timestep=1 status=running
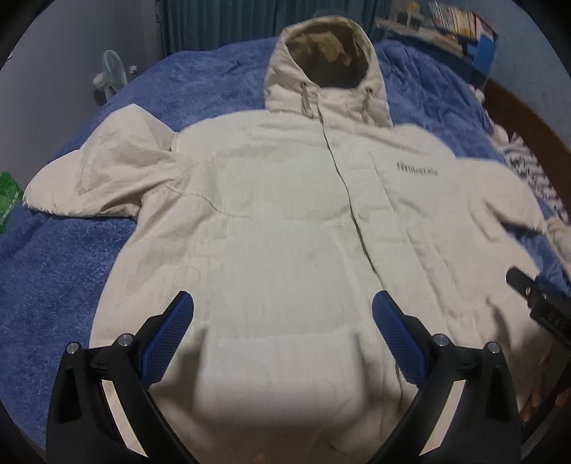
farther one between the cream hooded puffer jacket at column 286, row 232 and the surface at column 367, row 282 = The cream hooded puffer jacket at column 286, row 232
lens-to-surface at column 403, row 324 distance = 7.8 cm
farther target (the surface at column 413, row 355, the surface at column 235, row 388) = The surface at column 235, row 388
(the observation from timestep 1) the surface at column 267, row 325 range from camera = 14.2 cm
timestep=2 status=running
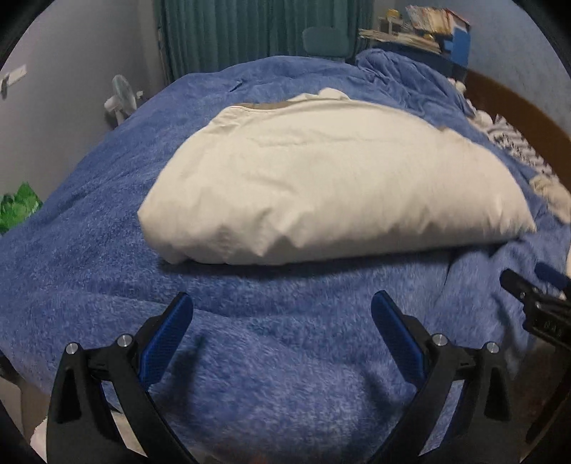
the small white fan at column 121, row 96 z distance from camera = 111.2 cm
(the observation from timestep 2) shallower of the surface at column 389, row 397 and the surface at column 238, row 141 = The surface at column 389, row 397
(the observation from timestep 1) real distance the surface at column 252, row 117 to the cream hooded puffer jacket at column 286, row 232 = 24.1 cm
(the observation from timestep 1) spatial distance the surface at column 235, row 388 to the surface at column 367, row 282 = 13.6 cm
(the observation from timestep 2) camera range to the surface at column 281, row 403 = 8.3 cm
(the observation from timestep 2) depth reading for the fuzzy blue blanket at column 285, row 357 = 11.8 cm
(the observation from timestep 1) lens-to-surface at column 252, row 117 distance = 34.2 cm
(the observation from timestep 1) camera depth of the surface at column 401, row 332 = 7.7 cm
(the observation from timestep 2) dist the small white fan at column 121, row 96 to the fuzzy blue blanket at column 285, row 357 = 200.5 cm
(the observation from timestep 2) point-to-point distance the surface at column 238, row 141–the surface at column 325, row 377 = 22.5 cm
